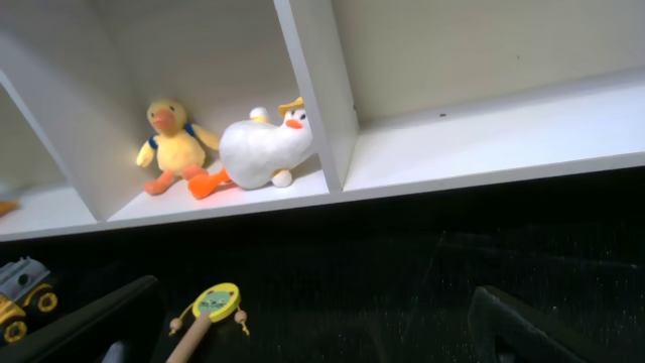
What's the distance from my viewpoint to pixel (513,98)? About 0.344 m
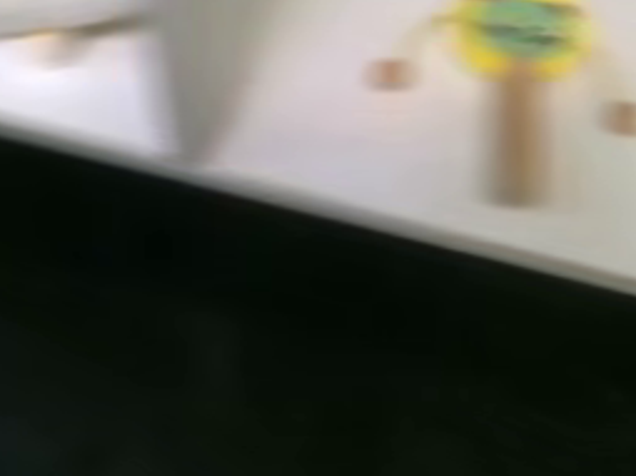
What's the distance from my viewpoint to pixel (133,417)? About 0.322 m
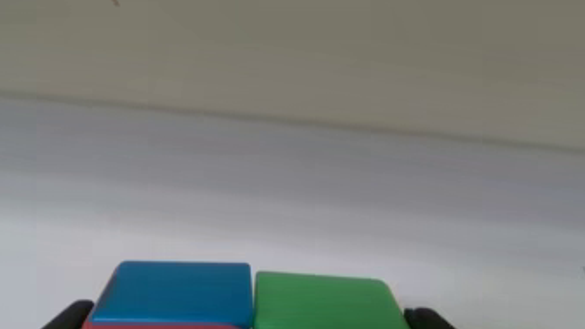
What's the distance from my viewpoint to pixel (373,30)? About 0.274 m
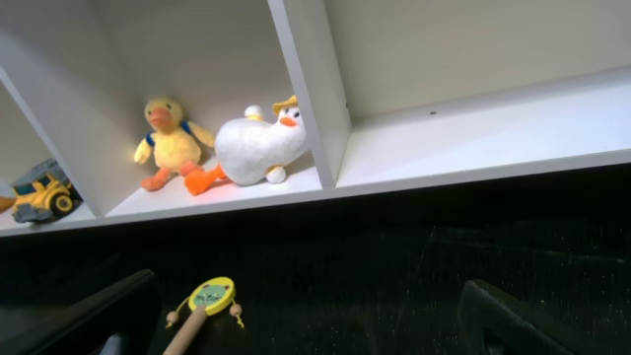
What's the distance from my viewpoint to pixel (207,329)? About 0.301 m
